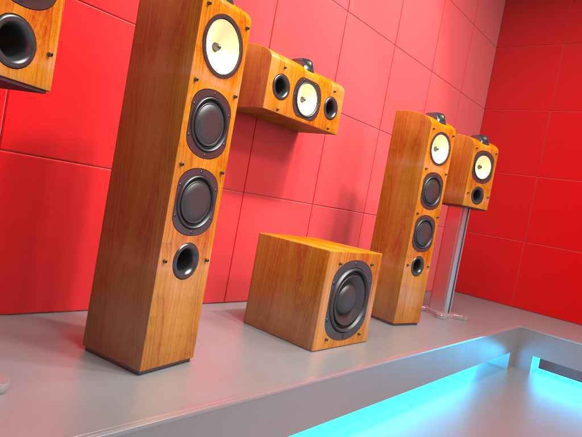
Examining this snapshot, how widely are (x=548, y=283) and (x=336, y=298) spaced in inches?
100

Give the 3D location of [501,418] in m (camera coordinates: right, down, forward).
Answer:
(0.90, 0.85, 2.15)

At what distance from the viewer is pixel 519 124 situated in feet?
12.8

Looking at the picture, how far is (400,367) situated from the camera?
6.22 feet

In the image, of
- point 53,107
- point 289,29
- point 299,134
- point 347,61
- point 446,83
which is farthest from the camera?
point 446,83

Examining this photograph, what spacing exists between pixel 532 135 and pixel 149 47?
3.35m

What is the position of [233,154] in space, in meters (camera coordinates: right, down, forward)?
(-0.24, -0.27, 2.15)

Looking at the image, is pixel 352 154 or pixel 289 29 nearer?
pixel 289 29

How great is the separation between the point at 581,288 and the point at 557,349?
864mm

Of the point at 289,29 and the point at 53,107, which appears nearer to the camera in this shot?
the point at 53,107

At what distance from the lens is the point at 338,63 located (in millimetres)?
2585

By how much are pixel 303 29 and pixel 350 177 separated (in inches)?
33.7

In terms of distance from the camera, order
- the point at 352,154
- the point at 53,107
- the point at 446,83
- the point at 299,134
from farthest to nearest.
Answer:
the point at 446,83 → the point at 352,154 → the point at 299,134 → the point at 53,107

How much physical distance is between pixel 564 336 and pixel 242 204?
2.12 metres

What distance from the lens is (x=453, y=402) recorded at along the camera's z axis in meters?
2.25

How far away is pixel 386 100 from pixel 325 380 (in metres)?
1.93

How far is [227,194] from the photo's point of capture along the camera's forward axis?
216 centimetres

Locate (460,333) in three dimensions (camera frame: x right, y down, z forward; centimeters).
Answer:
(85, 57, 252)

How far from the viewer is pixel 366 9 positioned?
8.83ft

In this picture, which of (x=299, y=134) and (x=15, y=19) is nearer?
(x=15, y=19)

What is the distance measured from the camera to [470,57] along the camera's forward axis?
3.74m

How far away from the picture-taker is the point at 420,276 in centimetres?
248

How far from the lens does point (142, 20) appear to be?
1.34 metres
